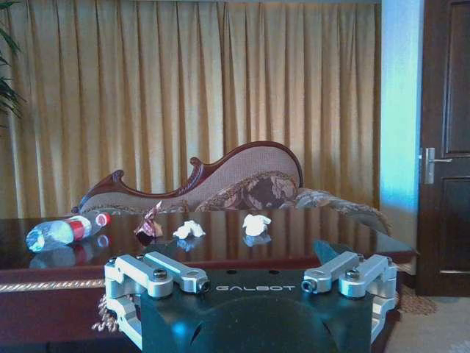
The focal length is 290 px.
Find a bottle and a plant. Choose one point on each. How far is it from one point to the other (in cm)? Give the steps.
Bottle: pixel (49, 235), depth ≈ 59.9 cm
Plant: pixel (12, 98), depth ≈ 211.3 cm
Gap in the image plane ≈ 143.8 cm
Depth gap = 211.3 − 59.9 = 151.4 cm
Total distance = √(gap in the image plane² + depth gap²) = √(143.8² + 151.4²) = 208.8 cm
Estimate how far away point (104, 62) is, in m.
2.528
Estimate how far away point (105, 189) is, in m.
2.077
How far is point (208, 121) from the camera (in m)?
2.643
